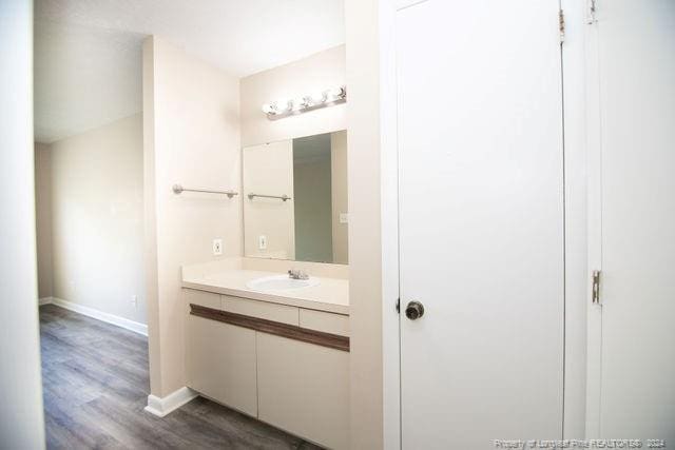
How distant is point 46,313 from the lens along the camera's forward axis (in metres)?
3.92

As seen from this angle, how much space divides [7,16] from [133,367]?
3.09 metres

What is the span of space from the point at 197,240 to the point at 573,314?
7.08ft

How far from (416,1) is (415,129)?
480mm

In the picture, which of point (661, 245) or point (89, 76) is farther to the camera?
point (89, 76)

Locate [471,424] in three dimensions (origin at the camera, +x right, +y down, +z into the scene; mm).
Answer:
(492, 729, 1019)

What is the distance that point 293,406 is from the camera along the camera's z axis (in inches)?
59.8

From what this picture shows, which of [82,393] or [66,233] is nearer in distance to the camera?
[82,393]

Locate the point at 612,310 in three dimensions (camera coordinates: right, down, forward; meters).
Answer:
(0.81, 0.25, 0.83)

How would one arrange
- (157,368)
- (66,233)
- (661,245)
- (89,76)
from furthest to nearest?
(66,233)
(89,76)
(157,368)
(661,245)

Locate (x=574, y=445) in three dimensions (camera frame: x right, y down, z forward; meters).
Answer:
(0.76, 0.71, 0.89)

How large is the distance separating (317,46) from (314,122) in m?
0.51

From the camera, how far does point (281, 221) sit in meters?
2.26

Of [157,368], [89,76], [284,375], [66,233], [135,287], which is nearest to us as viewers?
[284,375]

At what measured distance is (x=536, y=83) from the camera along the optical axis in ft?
2.96

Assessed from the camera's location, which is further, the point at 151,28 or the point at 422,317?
the point at 151,28

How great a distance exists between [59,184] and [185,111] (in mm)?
3736

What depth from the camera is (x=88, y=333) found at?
128 inches

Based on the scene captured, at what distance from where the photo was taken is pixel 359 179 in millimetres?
1139

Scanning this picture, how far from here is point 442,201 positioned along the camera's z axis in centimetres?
103

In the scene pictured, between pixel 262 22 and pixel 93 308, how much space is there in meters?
4.20

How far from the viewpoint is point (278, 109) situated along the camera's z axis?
212 centimetres

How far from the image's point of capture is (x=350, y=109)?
115 cm
